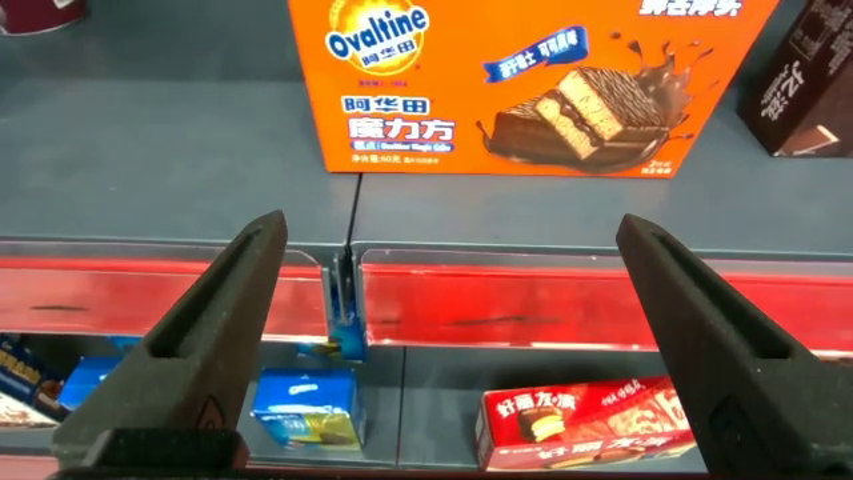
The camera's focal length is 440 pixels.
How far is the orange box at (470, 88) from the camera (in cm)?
18.6
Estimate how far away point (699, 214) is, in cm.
20.5
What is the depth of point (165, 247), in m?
0.20
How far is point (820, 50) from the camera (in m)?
0.20
